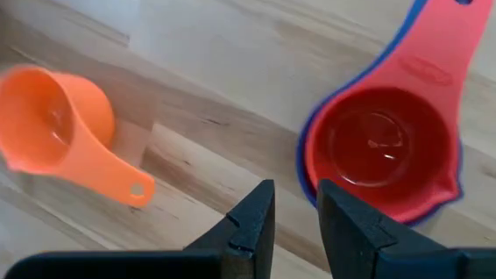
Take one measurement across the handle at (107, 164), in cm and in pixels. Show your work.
Real size ≈ 6.4 cm
Endpoints: (70, 148), (153, 184)
Size in pixels = √((153 − 70)² + (184 − 148)²) = 90 px
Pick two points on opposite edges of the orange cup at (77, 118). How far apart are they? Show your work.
Real size ≈ 7.9 cm
Endpoints: (60, 177), (89, 81)
Size in pixels = √((89 − 60)² + (177 − 81)²) = 100 px
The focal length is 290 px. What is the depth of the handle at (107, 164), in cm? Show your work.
Distance = focal length × real size ÷ size in pixels = 290 × 6.4 ÷ 90 = 20.6 cm
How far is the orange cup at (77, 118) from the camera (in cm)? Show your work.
Distance = focal length × real size ÷ size in pixels = 290 × 7.9 ÷ 100 = 22.9 cm
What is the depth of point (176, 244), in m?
0.25
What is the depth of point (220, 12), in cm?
21.8
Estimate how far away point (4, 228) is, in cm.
29.0
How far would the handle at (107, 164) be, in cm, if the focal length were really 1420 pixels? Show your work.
Distance = focal length × real size ÷ size in pixels = 1420 × 6.4 ÷ 90 = 101.0 cm
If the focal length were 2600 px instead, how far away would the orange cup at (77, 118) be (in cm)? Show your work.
Distance = focal length × real size ÷ size in pixels = 2600 × 7.9 ÷ 100 = 205.4 cm
